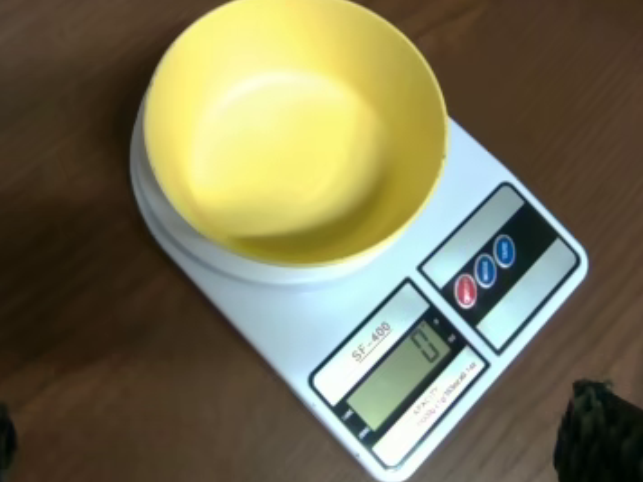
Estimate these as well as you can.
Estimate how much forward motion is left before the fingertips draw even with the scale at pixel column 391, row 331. Approx. 0.148 m.
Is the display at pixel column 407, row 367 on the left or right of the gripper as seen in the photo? Right for the display at pixel column 407, row 367.
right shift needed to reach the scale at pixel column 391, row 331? yes
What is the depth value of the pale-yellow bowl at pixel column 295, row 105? Roughly 0.283 m.
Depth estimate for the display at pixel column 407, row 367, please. That's 0.265 m.
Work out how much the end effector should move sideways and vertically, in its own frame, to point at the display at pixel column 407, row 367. It's 0.053 m right and 0.105 m down in the gripper's frame.
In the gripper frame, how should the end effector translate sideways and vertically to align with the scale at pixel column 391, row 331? The in-plane displacement from the gripper axis to the scale at pixel column 391, row 331 amounts to 0.046 m right and 0.093 m down.
